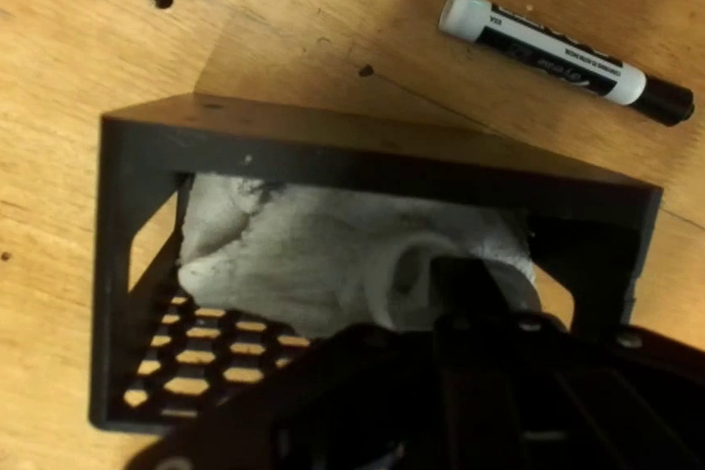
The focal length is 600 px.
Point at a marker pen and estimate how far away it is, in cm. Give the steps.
Position in the image: (566, 55)
Endpoints: (444, 6), (690, 117)
Size in the image = sqrt((690 - 444)^2 + (117 - 6)^2) = 270 px
Real size ≈ 12.0 cm
Distance = focal length * real size / size in the image = 600 * 12.0 / 270 = 26.7 cm
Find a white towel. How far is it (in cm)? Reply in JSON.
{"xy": [295, 253], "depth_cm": 19.6}
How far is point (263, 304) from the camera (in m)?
0.195
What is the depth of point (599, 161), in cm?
28.5
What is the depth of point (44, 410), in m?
0.287
